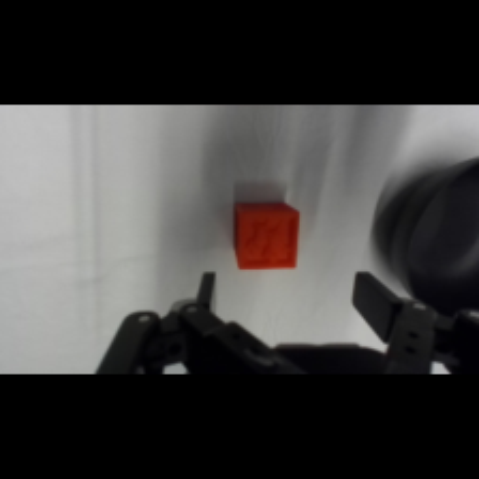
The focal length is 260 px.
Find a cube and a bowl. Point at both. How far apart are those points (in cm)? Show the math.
Cube: at (266, 236), depth: about 23.0 cm
Bowl: at (433, 229), depth: about 29.1 cm
Gap in the image plane: about 19.4 cm
Depth gap = 29.1 - 23.0 = 6.1 cm
Distance = sqrt(gap in the image plane^2 + depth gap^2) = sqrt(19.4^2 + 6.1^2) = 20.3 cm
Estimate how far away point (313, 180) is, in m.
0.27
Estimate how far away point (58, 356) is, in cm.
30.4
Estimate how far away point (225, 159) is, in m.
0.26
